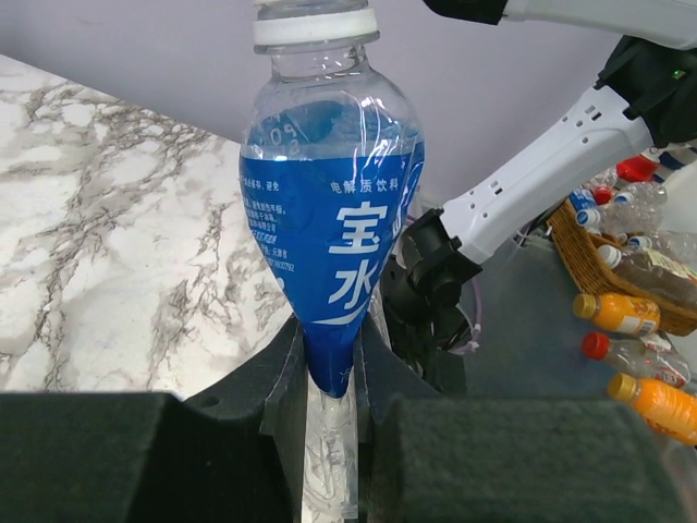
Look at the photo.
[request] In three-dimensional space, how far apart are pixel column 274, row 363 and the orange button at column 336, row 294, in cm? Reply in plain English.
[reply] The camera can't see the orange button from here.
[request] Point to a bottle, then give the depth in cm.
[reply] column 328, row 218, 10 centimeters
